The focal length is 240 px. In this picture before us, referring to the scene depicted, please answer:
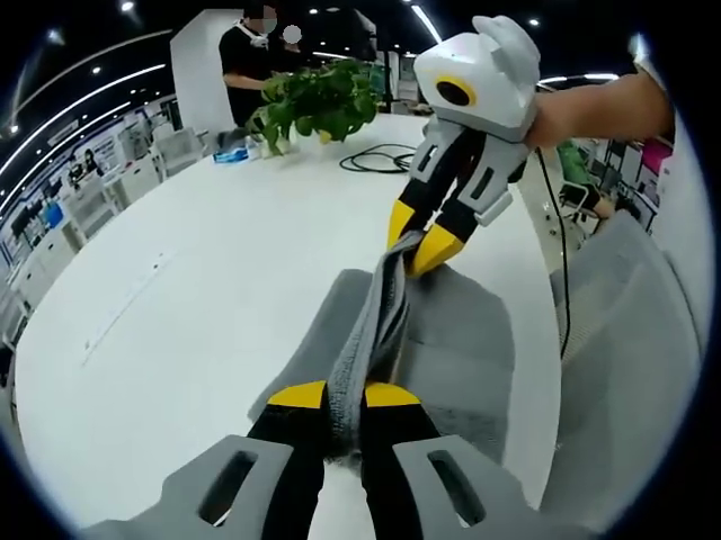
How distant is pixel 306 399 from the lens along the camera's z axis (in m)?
0.087

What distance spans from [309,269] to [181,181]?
28.33 inches

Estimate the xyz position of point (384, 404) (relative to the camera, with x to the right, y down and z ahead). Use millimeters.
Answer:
(12, 51, 82)

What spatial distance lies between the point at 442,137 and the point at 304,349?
0.218 m

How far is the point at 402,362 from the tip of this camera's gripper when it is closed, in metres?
0.096

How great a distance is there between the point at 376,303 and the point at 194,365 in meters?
0.211

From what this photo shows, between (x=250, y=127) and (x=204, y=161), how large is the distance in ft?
1.312

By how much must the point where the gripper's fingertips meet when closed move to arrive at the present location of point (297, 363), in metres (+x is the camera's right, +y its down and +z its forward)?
(-0.047, 0.030, 0.073)

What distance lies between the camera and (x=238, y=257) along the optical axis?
31.9cm

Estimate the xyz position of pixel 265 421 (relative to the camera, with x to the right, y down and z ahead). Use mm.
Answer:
(-32, 54, 70)

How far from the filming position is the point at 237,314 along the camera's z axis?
246 millimetres

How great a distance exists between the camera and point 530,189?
2470 millimetres

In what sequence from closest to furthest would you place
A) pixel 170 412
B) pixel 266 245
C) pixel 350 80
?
1. pixel 170 412
2. pixel 266 245
3. pixel 350 80

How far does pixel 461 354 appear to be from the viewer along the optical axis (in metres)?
0.204

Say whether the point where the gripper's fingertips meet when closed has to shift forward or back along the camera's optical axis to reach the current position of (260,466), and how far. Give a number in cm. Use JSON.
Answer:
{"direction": "back", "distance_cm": 7.9}

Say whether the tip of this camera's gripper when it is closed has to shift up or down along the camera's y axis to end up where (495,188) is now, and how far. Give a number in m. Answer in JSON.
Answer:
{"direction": "up", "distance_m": 0.105}

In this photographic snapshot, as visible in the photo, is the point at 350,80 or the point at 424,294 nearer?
the point at 424,294

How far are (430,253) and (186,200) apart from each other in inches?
24.74

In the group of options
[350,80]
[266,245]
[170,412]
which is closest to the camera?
[170,412]

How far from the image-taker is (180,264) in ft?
1.021

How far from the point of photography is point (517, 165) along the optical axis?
11.7cm

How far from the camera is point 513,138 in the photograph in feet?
0.367

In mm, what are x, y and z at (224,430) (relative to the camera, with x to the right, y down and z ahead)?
(-113, 137, 152)

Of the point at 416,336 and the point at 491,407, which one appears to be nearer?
the point at 491,407

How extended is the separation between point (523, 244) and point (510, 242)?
0.027m

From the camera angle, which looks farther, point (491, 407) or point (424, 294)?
point (424, 294)

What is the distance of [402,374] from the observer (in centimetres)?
19.5
